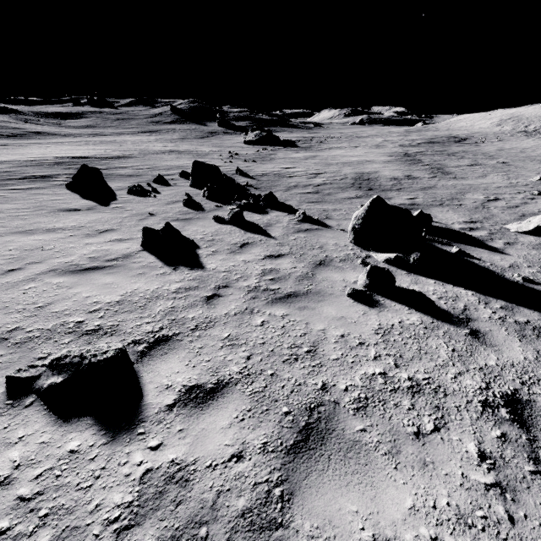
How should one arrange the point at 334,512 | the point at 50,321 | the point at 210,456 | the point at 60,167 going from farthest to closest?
the point at 60,167
the point at 50,321
the point at 210,456
the point at 334,512

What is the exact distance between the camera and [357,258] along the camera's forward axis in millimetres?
6648

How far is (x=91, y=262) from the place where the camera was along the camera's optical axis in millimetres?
5781

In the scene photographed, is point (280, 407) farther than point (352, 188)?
No

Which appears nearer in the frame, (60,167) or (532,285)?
(532,285)

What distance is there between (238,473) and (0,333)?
366cm

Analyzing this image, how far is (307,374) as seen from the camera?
3133 millimetres

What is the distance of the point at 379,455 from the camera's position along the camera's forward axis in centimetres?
232

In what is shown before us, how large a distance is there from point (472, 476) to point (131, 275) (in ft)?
18.3

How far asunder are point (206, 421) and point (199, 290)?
2639 mm

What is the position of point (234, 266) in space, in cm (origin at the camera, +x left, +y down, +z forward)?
(78, -8, 589)

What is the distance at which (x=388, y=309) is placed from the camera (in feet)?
14.9

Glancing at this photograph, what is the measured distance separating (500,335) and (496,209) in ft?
33.5

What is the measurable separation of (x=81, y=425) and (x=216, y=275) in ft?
11.0

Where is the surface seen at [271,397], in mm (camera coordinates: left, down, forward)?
(-13, 1323, 2812)

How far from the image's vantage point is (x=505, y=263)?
6.62m

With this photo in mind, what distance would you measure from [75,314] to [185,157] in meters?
24.8

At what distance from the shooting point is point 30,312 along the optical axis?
13.1 ft

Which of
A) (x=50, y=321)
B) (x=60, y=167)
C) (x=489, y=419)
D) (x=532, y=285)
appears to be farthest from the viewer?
(x=60, y=167)

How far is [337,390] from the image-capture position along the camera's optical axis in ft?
9.68

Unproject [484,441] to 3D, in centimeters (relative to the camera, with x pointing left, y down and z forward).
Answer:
(-196, 157, 248)

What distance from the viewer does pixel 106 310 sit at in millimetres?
4133
